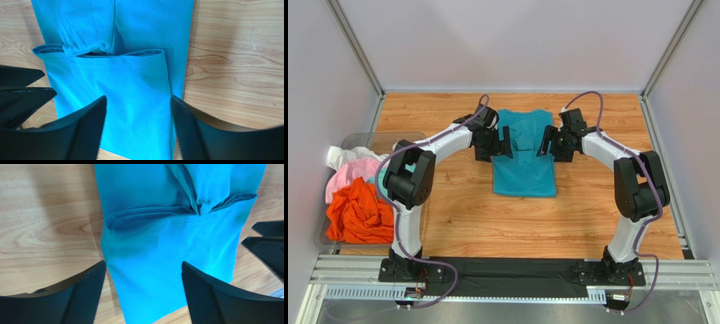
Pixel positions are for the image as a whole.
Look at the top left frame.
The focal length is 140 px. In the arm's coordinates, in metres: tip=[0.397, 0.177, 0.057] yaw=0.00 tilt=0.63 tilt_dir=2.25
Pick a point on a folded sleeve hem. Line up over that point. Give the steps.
Folded sleeve hem: at (117, 60)
Going straight down, the gripper lands at: (146, 88)
Error right in the picture ≈ -0.033 m
Error up in the picture ≈ 0.032 m
Picture right, in the arm's axes = (cos(yaw), sin(yaw)) = (cos(0.00), sin(0.00)) = (1.000, 0.000)
Picture up, in the arm's axes = (-sin(yaw), cos(yaw)) = (0.000, 1.000)
Move = error right × picture right + error up × picture up = -0.033 × (1.000, 0.000) + 0.032 × (0.000, 1.000) = (-0.033, 0.032) m
Target = tip + move = (0.397, 0.177) + (-0.033, 0.032) = (0.364, 0.209) m
Distance to move = √((-0.033)² + 0.032²) = 0.046 m
Lined up before the move (within 0.02 m)? 0.046 ≥ 0.02, so no
